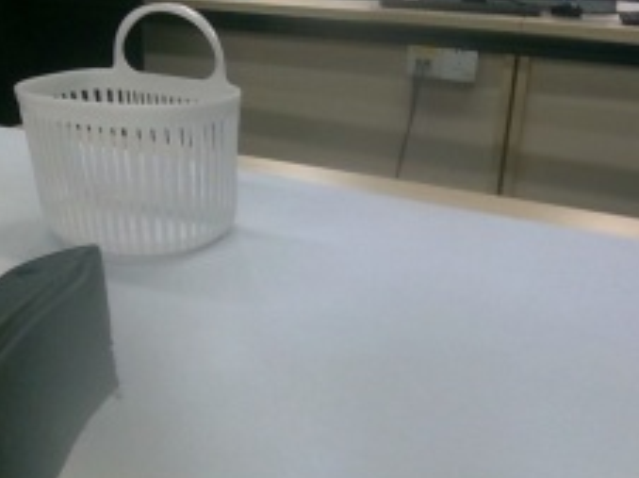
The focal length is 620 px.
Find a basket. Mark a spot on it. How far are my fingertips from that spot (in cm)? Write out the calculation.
Where the fingertips would meet: pixel (403, 269), depth ≈ 11.2 cm
Basket: pixel (134, 131), depth ≈ 33.4 cm
Forward = object depth - fingertip depth = 33.4 - 11.2 = 22.2 cm
Right of the fingertips ≈ -12.9 cm
Down from the fingertips ≈ -5.9 cm
Total distance = √(forward² + right² + down²) = √(22.2² + (-12.9)² + (-5.9)²) = 26.3 cm
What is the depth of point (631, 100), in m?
1.418
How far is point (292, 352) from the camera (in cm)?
28.7
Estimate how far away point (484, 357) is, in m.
0.288
